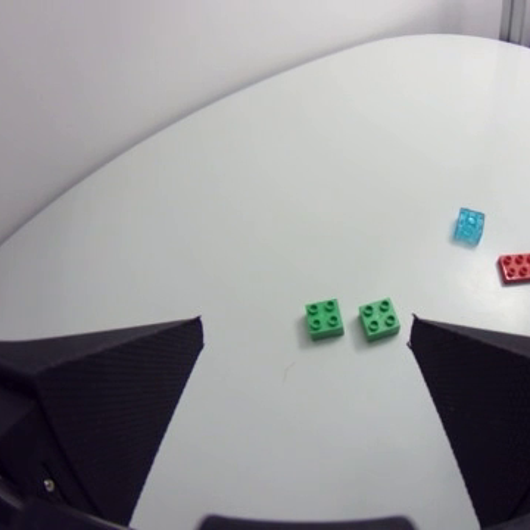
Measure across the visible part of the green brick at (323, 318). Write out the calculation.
Physical size ≈ 3.3 cm
Edge pixels: (306, 322), (341, 316)
Size in the image = √((341 - 306)² + (322 - 316)²) = 36 px
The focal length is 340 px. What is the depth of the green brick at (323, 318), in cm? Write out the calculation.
Distance from the camera = focal length · physical size / size in the image = 340 · 3.3 / 36 = 31.2 cm
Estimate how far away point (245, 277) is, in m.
0.369
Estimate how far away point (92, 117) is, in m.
0.522
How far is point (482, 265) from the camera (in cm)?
32.8
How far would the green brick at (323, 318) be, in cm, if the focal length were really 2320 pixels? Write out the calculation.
Distance from the camera = focal length · physical size / size in the image = 2320 · 3.3 / 36 = 212.7 cm
